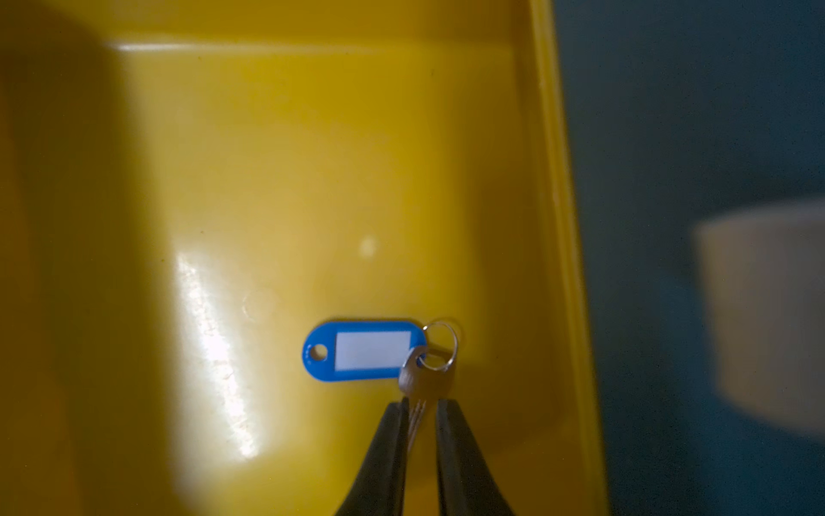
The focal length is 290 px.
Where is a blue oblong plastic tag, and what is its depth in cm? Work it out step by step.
Position in the image: (368, 346)
Edges: (302, 351), (409, 349)
Size in the image = √((409 − 302)² + (351 − 349)²) = 107 px
True size ≈ 4.1 cm
Distance = focal length × true size ÷ size in the image = 290 × 4.1 ÷ 107 = 11.1 cm
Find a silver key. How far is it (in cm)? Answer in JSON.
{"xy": [425, 384], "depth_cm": 11.9}
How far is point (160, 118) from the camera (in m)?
0.10
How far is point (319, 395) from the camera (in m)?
0.11
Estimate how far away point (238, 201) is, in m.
0.10
